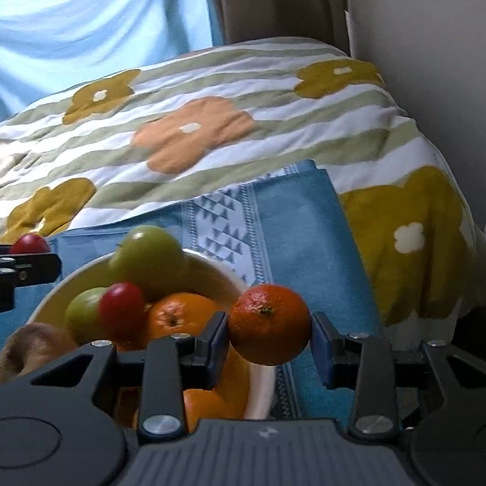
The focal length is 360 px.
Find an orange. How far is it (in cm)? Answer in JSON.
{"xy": [268, 318], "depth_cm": 12.4}
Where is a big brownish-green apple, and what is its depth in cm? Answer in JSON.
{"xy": [149, 258], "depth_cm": 22.2}
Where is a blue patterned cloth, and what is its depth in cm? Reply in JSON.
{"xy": [279, 228], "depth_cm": 30.5}
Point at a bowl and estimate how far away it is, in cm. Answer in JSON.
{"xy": [209, 278], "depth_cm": 24.9}
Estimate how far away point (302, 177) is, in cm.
34.1
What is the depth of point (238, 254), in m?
0.299
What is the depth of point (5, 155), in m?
0.889
